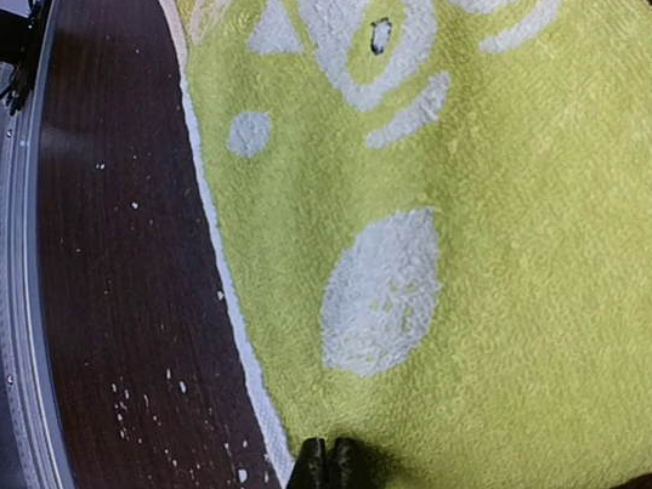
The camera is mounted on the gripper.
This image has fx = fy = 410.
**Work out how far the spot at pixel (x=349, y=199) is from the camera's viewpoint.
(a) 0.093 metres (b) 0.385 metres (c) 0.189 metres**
(a) 0.093 metres

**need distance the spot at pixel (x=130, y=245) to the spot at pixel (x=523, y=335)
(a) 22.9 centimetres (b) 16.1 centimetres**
(b) 16.1 centimetres

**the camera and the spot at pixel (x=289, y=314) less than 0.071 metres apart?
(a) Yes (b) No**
(b) No

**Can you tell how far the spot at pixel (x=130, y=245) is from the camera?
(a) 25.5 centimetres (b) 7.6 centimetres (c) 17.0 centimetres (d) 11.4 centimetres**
(c) 17.0 centimetres

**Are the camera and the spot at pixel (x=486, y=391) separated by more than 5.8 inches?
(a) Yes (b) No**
(b) No

